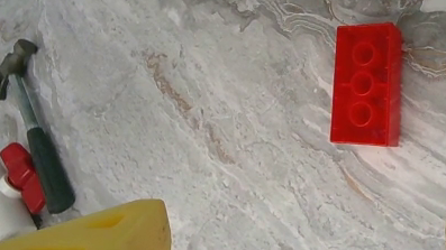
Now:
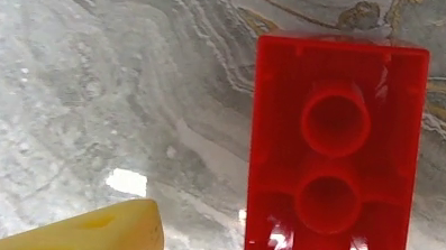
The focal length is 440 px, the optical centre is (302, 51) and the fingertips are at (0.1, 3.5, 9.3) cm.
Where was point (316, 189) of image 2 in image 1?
[358, 79]
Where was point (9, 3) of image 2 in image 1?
[263, 40]
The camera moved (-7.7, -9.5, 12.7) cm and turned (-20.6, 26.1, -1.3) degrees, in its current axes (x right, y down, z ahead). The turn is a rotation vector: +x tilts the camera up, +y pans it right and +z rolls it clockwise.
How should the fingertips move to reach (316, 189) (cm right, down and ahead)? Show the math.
In image 1: (358, 79)
Lens distortion: small
With the camera's turn undone = (358, 79) rotated by (20.6, -26.1, 1.3) degrees = (149, -90)
Shift in y = -90 - 189 = -279 px
Pixels from centre = -90 - 51 = -141 px
Depth = (focal length · move down - pixels from centre · move ahead) / shift = (440 · (-9.5) - (-141) · 12.7) / (-279) = (-4180 - (-1790.7)) / (-279) = -2389.3 / (-279) = 8.6 cm
Right of the camera = (x - centre x) · depth / focal length = (316 - 302) · 8.6 / 440 = 0.3 cm
Down from the camera = (y - centre y) · depth / focal length = (189 - 51) · 8.6 / 440 = 2.7 cm
Offset = (right, down, depth) - fingertips = (0.3, 2.7, 8.6) - (0.1, 3.5, 9.3) = (0.2, -0.8, -0.7) cm
Between the fingers? maybe
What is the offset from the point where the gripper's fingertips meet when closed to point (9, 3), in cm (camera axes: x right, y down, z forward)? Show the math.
In image 1: (263, 40)
Lens distortion: small
With the camera's turn undone = (263, 40) rotated by (20.6, -26.1, 1.3) degrees = (21, -151)
Shift in y = -151 - 3 = -154 px
Pixels from centre = -151 - 51 = -202 px
Depth = (focal length · move down - pixels from centre · move ahead) / shift = (440 · (-9.5) - (-202) · 12.7) / (-154) = (-4180 - (-2565.4)) / (-154) = -1614.6 / (-154) = 10.5 cm
Right of the camera = (x - centre x) · depth / focal length = (9 - 302) · 10.5 / 440 = -7.0 cm
Down from the camera = (y - centre y) · depth / focal length = (3 - 51) · 10.5 / 440 = -1.1 cm
Offset = (right, down, depth) - fingertips = (-7.0, -1.1, 10.5) - (0.1, 3.5, 9.3) = (-7.1, -4.6, 1.2) cm
Between the fingers? no
